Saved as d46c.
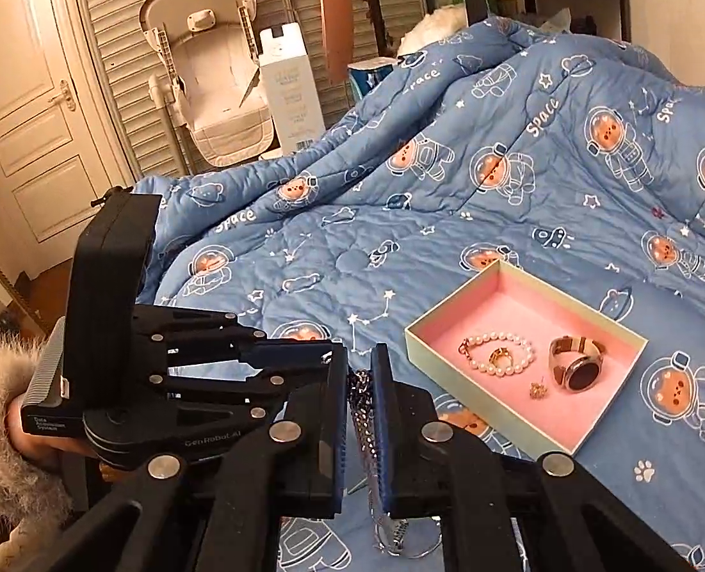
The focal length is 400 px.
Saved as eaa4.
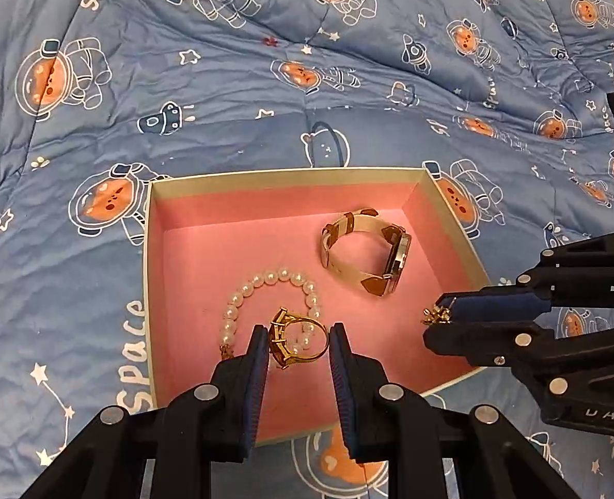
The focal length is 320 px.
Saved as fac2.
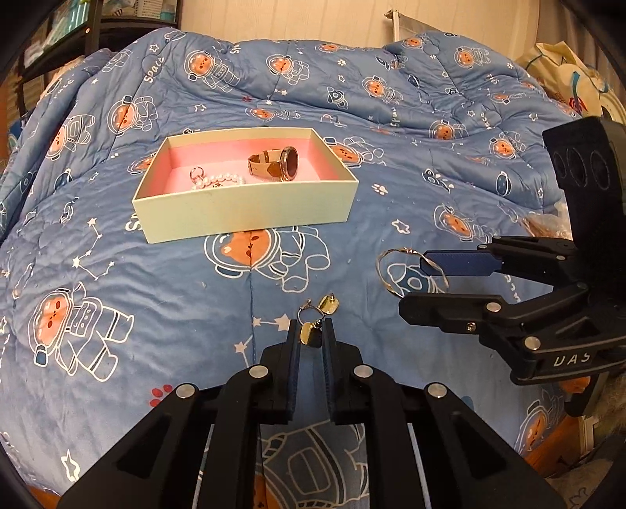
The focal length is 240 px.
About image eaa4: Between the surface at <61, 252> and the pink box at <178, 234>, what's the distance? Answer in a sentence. From the surface at <61, 252> to the pink box at <178, 234> it is 3.6 inches.
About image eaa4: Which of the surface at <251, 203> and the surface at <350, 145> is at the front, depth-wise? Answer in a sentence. Between the surface at <251, 203> and the surface at <350, 145>, the one more in the foreground is the surface at <251, 203>.
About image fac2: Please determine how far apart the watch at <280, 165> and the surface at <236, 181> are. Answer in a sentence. The actual distance between the watch at <280, 165> and the surface at <236, 181> is close to 2.1 inches.
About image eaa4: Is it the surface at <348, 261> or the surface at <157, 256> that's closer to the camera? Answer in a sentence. Of the surface at <348, 261> and the surface at <157, 256>, the one in front from the camera's view is the surface at <157, 256>.
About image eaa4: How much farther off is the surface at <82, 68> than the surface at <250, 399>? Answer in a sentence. Taking the surface at <250, 399> as the reference, the surface at <82, 68> is farther away by 5.2 inches.
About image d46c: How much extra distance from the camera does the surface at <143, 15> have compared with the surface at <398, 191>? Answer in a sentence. The surface at <143, 15> is farther from the camera than the surface at <398, 191> by 18.6 inches.
